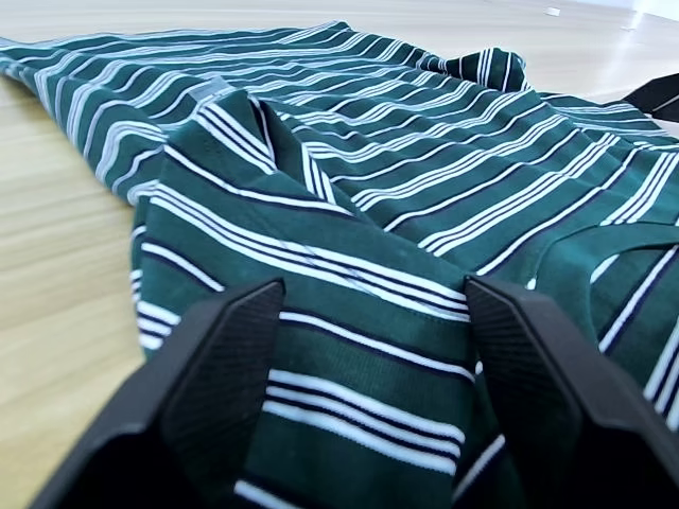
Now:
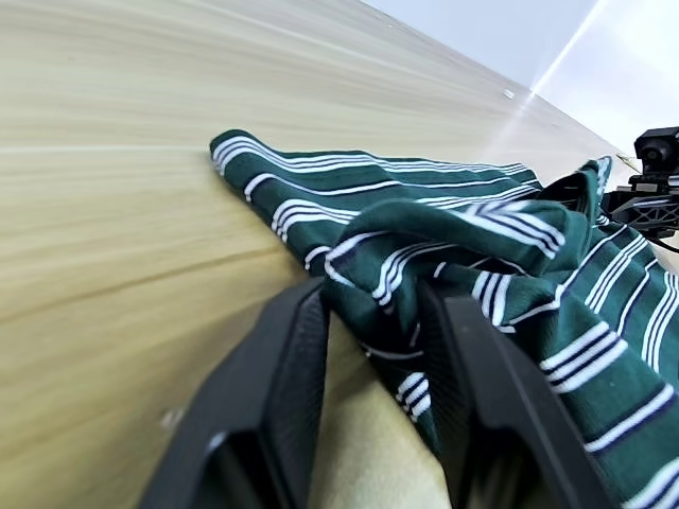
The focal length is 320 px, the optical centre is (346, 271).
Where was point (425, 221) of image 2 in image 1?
moved
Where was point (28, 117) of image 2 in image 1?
out of view
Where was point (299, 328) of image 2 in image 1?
on the gripper
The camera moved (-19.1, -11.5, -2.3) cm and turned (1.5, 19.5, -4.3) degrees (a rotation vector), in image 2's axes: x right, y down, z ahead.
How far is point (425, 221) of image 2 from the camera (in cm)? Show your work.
In image 1: it moved, so can't triangulate
Depth by eye: about 9.9 cm
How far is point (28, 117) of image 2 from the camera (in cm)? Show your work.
In image 1: out of view, so can't triangulate
Depth by eye: about 11.5 cm
